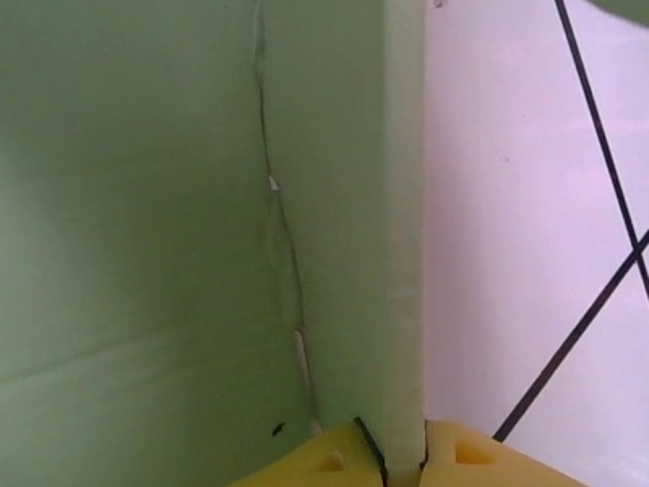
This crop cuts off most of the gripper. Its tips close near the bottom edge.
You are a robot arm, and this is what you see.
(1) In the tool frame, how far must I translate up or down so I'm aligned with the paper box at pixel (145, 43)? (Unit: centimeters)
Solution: 5.4 up
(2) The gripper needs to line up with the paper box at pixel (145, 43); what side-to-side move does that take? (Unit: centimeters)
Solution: 3.8 to the left
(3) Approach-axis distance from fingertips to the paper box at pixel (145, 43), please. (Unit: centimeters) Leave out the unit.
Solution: 3.1
